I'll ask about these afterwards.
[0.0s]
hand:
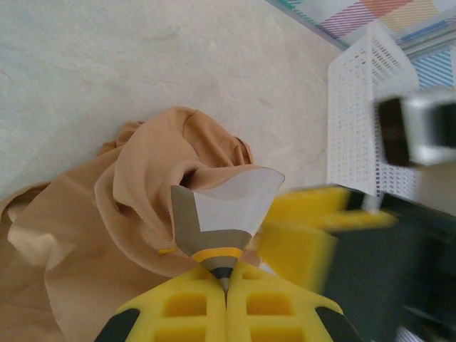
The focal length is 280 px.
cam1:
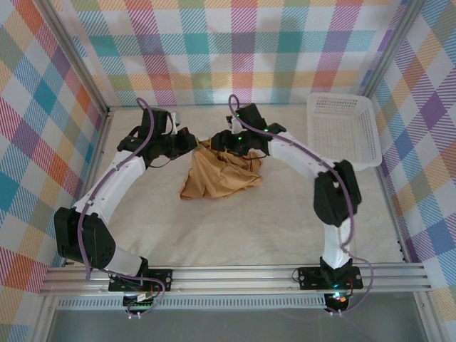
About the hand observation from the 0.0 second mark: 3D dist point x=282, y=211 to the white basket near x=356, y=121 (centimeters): 38
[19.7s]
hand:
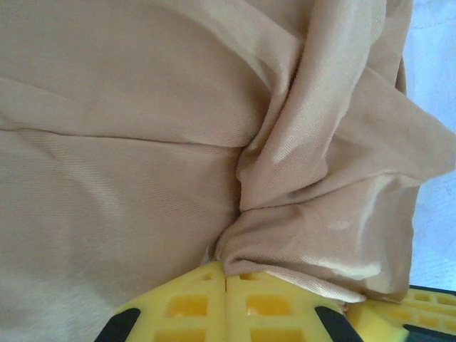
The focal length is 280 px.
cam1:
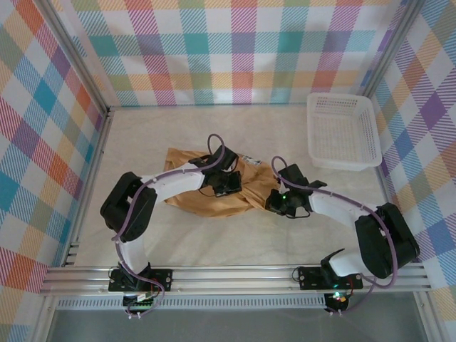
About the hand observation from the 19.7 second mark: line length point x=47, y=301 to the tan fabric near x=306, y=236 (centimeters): 8
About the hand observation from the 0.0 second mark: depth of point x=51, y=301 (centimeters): 22
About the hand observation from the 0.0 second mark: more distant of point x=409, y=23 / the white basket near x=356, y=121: point x=409, y=23
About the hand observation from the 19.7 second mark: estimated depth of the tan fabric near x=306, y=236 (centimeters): 10
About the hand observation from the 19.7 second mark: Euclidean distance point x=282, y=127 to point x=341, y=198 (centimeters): 4
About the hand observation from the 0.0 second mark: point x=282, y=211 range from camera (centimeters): 19
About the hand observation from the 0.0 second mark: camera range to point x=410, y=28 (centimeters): 63
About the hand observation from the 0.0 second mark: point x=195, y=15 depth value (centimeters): 37
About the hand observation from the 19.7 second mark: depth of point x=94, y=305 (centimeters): 9
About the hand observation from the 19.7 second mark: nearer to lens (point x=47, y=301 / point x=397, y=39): point x=47, y=301
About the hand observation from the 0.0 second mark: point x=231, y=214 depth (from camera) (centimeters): 10
